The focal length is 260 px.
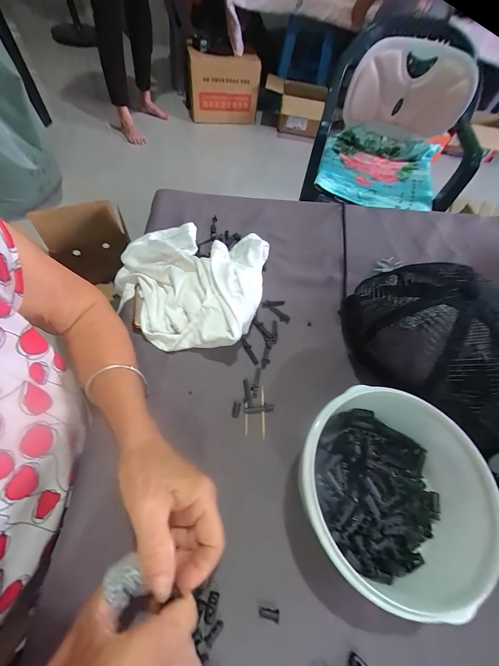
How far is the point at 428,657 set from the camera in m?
0.223

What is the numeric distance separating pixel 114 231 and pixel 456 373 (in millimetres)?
935

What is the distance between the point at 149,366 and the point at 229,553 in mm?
210

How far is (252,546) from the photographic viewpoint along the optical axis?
0.251 m

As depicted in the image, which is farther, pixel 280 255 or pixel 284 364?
pixel 280 255

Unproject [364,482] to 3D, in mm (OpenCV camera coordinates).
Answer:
(100, 131, 230)

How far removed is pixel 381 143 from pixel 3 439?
1.140 meters

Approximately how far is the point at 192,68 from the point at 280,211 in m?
1.563

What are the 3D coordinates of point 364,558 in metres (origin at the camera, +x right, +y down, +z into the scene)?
(0.093, 0.184, 0.214)

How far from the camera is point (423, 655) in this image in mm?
224

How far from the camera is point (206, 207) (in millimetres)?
479

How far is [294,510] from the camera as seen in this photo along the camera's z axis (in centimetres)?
26.5

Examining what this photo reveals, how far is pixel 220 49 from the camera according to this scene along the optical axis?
138.0 centimetres

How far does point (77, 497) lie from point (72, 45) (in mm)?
2864

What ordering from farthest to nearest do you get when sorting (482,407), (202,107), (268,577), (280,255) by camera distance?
1. (202,107)
2. (280,255)
3. (482,407)
4. (268,577)

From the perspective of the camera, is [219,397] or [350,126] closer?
[219,397]

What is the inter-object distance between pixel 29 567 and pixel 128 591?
12.8 centimetres

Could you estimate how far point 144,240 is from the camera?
42.6 centimetres

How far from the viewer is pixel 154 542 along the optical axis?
18.0 cm

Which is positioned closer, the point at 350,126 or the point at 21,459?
the point at 21,459

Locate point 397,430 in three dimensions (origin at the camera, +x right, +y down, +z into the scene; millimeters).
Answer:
(168, 110, 298)

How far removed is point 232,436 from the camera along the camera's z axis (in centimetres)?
29.7

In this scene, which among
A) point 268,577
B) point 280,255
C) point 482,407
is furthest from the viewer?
point 280,255
